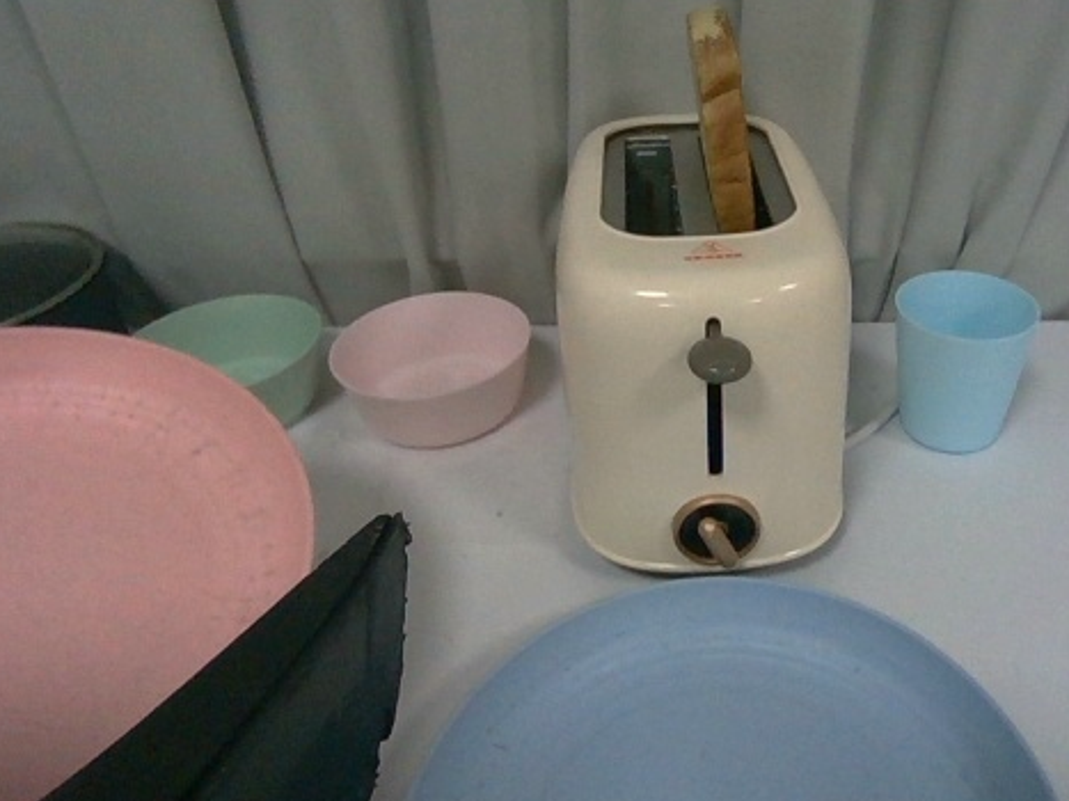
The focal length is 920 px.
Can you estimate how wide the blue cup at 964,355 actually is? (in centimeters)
It measures about 6.4 cm.

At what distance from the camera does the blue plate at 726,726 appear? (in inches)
Around 13.8 in.

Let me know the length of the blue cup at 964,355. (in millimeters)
Looks like 100 mm.

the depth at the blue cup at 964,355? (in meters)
About 0.452 m.

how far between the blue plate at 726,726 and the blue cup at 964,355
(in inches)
Best guess: 8.4 in.

